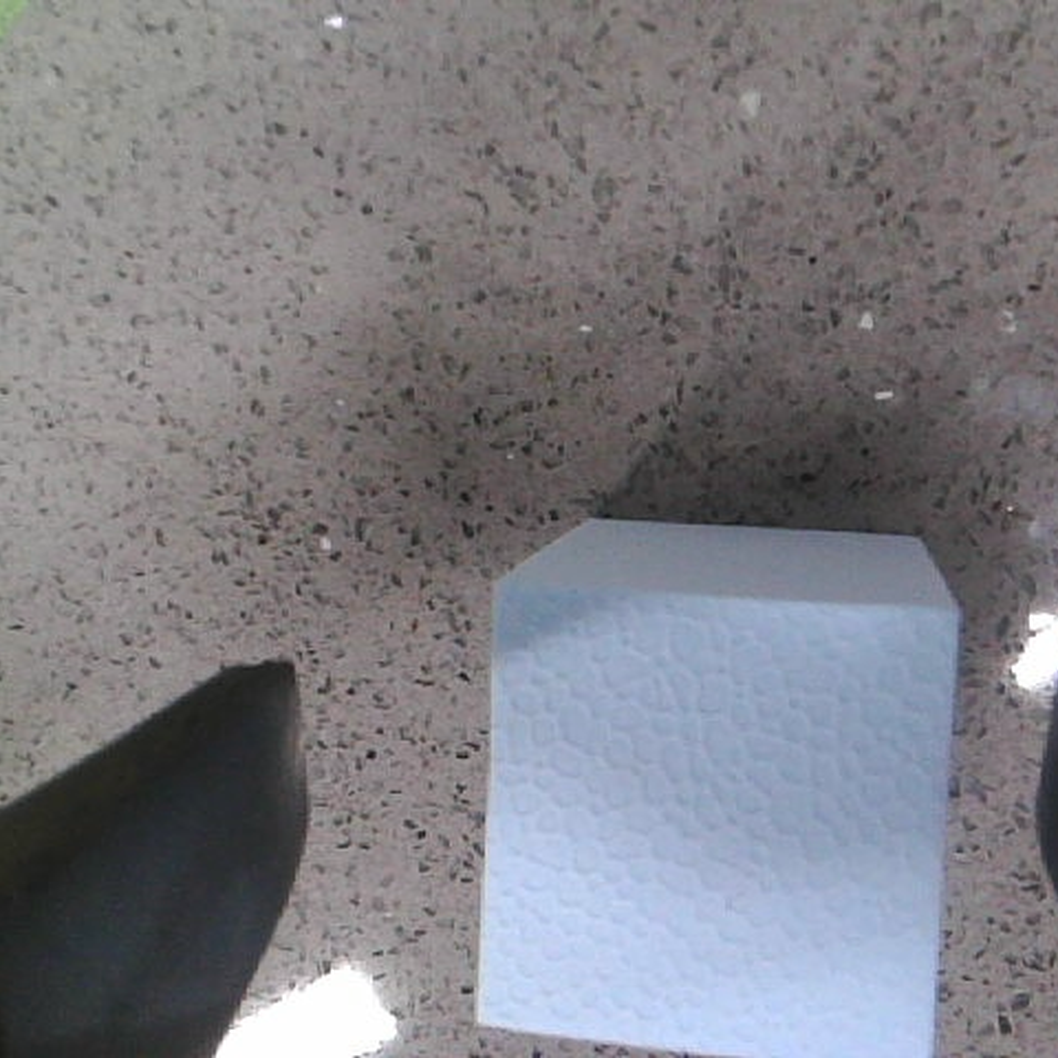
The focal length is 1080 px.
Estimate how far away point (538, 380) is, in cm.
19.8
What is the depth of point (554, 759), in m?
0.139
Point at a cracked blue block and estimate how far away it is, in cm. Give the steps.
Location: (726, 699)
Opposite edges: (492, 779), (943, 802)
Size in pixels = √((943 - 492)² + (802 - 779)²) = 452 px
Actual size ≈ 5.7 cm
Depth = focal length × actual size / size in pixels = 1080 × 5.7 / 452 = 13.6 cm
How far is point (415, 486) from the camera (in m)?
0.203
